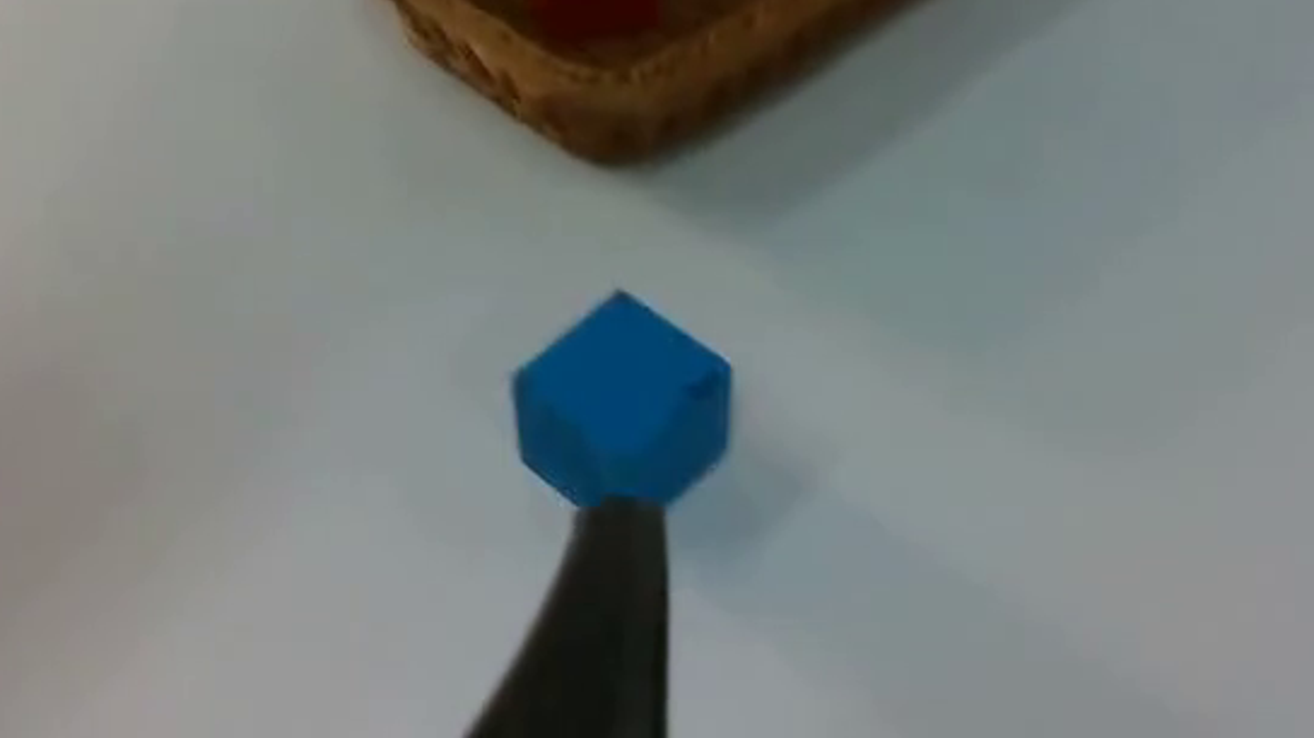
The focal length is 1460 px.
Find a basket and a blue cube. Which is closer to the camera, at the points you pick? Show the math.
Basket: pixel (596, 92), depth: about 51.9 cm
Blue cube: pixel (625, 401), depth: about 44.2 cm
Compare the depths: 44.2 < 51.9
Answer: blue cube
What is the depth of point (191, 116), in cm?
61.9
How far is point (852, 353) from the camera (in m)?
0.515
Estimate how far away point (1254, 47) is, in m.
0.625
